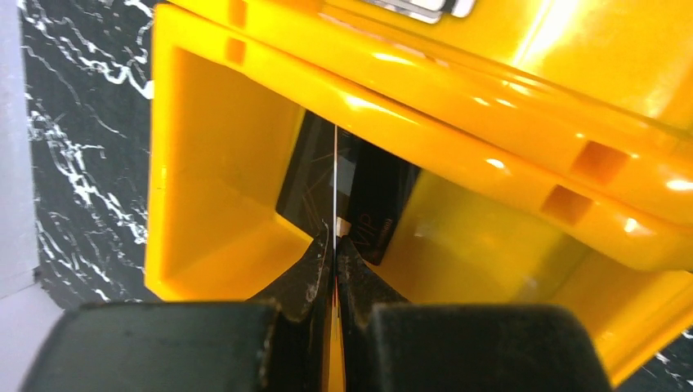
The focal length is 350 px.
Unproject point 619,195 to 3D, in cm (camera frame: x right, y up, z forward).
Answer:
(5.1, 0.1, 6.4)

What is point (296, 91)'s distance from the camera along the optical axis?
84 mm

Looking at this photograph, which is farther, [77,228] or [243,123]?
[77,228]

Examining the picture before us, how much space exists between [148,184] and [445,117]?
0.269m

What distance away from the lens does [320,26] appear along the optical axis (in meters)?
0.078

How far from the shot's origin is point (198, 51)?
98 millimetres

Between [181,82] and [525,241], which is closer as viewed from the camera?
[181,82]

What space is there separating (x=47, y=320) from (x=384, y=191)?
538 millimetres

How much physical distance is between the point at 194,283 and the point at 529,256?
0.147 metres

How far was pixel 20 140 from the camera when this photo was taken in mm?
369

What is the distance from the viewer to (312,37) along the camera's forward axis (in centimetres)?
7.9

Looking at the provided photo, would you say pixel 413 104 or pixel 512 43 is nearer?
pixel 413 104

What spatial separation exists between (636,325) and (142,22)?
0.286 metres

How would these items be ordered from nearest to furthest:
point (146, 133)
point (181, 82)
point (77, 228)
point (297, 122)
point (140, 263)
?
point (181, 82), point (297, 122), point (146, 133), point (140, 263), point (77, 228)

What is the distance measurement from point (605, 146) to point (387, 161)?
0.104 m

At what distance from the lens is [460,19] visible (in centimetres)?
13.2

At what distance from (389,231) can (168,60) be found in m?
0.119

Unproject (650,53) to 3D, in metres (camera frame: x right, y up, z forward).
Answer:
(0.098, 0.046, 0.110)

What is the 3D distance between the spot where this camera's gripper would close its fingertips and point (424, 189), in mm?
48

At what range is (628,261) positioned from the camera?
6.6 cm

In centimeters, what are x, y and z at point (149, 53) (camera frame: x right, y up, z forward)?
(-12.5, 9.6, 23.0)

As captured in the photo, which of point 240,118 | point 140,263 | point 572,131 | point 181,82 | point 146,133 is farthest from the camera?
point 140,263

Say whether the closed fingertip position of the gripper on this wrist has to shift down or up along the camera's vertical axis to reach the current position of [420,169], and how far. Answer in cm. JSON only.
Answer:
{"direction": "up", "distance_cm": 3.1}

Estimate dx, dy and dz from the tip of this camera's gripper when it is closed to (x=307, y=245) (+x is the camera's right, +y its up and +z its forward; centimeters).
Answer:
(-1.6, -0.8, 5.1)

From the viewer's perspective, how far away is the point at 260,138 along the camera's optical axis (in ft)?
0.530

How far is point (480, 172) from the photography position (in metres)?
0.072

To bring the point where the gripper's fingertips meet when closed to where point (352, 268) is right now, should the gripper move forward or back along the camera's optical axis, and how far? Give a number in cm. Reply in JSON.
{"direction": "back", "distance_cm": 4.6}
